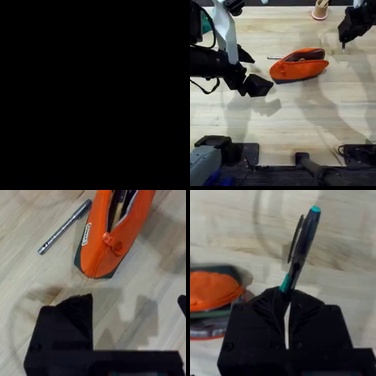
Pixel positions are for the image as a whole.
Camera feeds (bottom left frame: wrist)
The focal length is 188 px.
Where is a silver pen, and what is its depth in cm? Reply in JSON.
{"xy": [64, 227], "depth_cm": 35.6}
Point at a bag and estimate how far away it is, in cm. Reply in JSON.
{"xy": [107, 236], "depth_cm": 26.6}
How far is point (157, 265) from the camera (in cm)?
37.0
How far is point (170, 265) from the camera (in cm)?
37.3
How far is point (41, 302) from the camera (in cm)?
33.9
